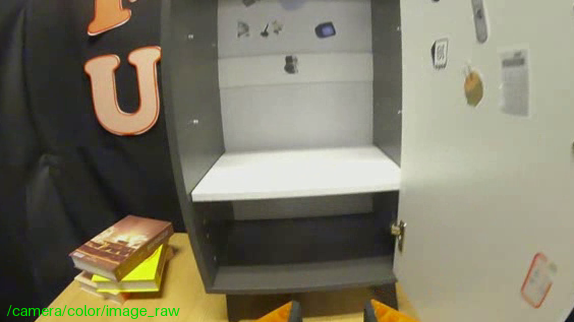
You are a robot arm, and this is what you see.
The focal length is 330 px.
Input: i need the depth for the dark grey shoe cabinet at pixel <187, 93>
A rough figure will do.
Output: 53 cm
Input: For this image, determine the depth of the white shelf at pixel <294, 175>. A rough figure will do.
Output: 57 cm
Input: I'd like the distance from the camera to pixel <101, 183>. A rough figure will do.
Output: 109 cm
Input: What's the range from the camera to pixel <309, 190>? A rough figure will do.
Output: 50 cm
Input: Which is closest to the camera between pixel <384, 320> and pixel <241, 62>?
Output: Pixel <384, 320>
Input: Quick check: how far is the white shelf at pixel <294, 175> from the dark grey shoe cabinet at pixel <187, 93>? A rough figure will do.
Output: 24 cm
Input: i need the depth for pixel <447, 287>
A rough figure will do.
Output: 35 cm
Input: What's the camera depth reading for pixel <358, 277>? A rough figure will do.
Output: 55 cm
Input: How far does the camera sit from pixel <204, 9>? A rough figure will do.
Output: 58 cm
